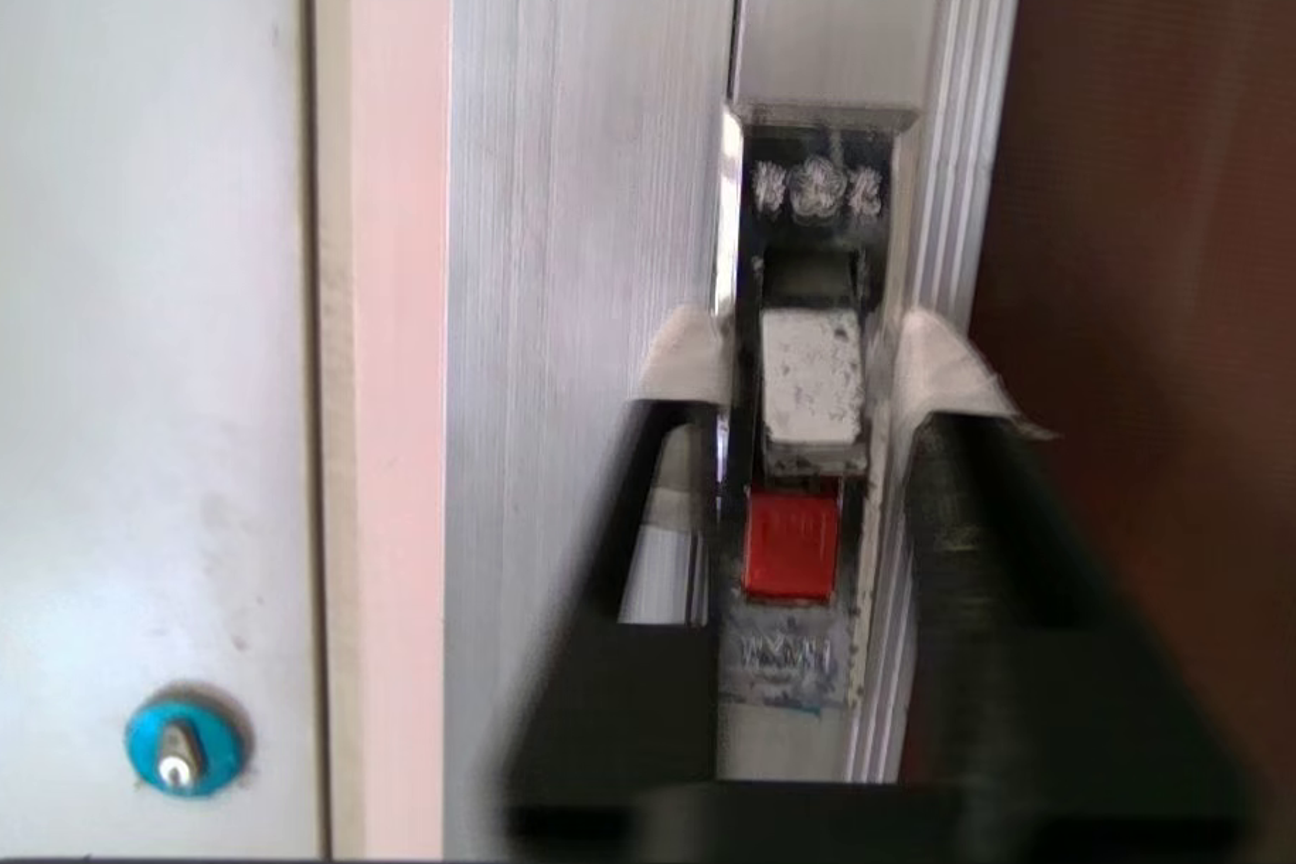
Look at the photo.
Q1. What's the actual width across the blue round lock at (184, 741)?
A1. About 3.2 cm.

